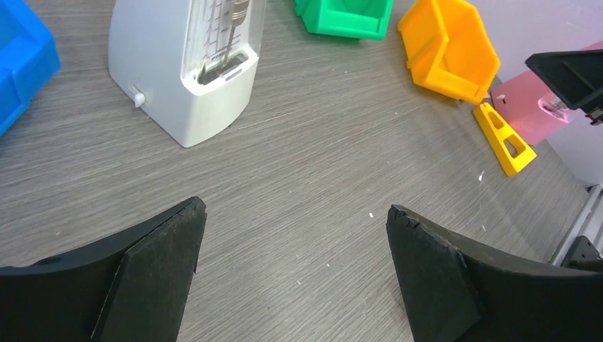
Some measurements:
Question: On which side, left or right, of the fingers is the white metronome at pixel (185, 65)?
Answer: Left.

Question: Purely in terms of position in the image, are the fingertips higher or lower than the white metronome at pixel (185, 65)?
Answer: Lower.

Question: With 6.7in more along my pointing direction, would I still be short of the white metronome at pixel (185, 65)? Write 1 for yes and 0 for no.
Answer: 0

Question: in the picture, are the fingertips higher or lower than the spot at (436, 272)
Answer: Higher.

